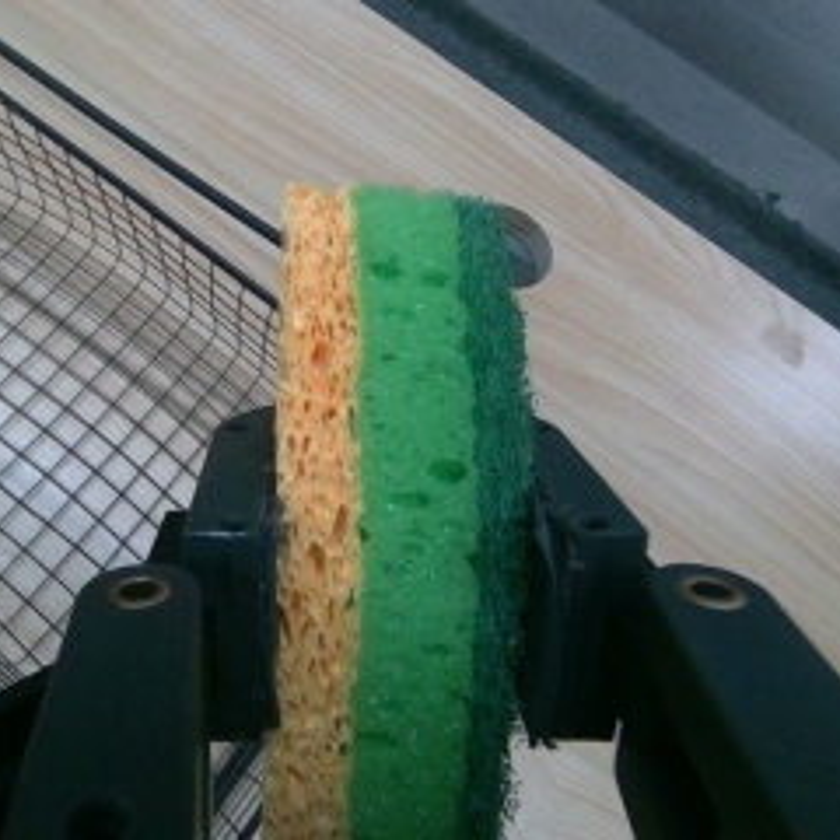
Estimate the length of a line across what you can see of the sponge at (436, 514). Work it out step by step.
Real size ≈ 2.5 cm
Opposite edges: (285, 509), (522, 517)
Apparent size = sqrt((522 - 285)^2 + (517 - 509)^2) = 237 px
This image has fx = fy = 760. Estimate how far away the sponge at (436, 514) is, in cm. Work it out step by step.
Depth = focal length * real size / apparent size = 760 * 2.5 / 237 = 8.0 cm
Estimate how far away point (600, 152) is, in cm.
120.3
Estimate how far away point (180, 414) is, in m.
0.310
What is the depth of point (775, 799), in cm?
4.8
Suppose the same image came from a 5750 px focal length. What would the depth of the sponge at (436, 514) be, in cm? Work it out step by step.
Depth = focal length * real size / apparent size = 5750 * 2.5 / 237 = 60.7 cm
